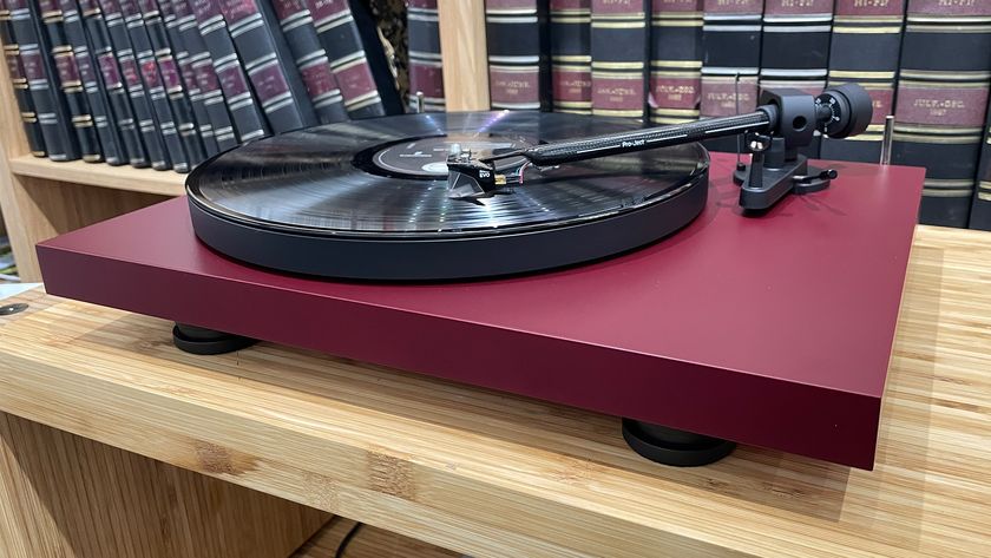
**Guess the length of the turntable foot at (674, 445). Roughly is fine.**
5 cm

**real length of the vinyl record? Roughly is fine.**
29 cm

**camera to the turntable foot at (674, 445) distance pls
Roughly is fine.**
65 cm

